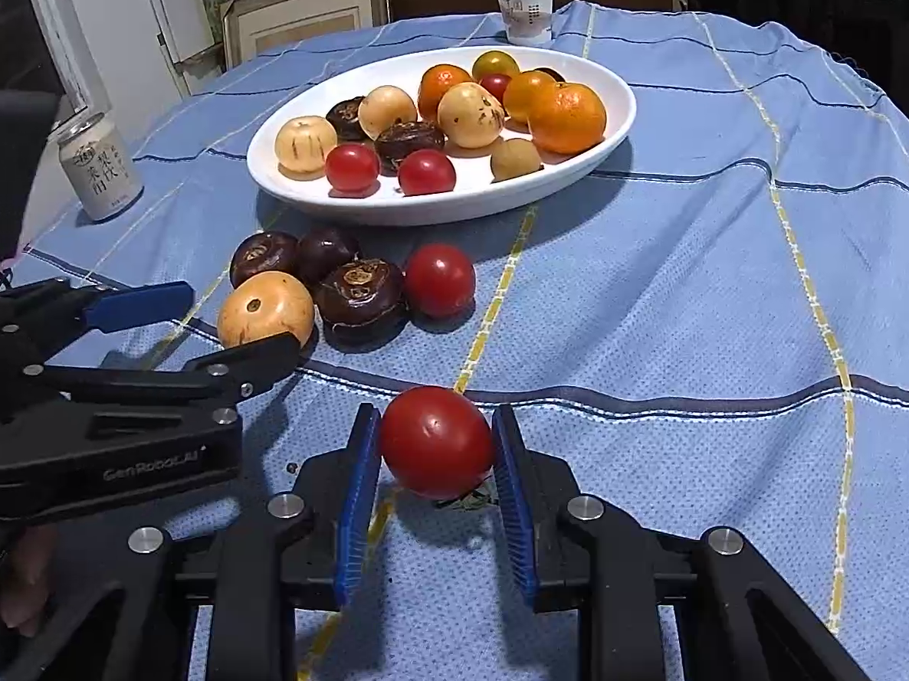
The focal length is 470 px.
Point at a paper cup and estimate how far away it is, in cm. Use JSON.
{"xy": [523, 8], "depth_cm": 45.0}
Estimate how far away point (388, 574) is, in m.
0.126
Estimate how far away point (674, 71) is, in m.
0.380
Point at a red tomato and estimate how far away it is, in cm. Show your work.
Position in the image: (439, 281)
Opposite edges: (439, 243), (439, 322)
Apparent span = 322 - 243 = 79 px
Physical span ≈ 3.2 cm
Distance = focal length · physical span / apparent span = 470 · 3.2 / 79 = 19.0 cm
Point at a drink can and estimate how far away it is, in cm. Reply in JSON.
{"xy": [100, 168], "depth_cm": 32.7}
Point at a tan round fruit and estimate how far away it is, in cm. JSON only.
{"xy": [267, 310], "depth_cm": 18.5}
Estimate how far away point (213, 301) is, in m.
0.238
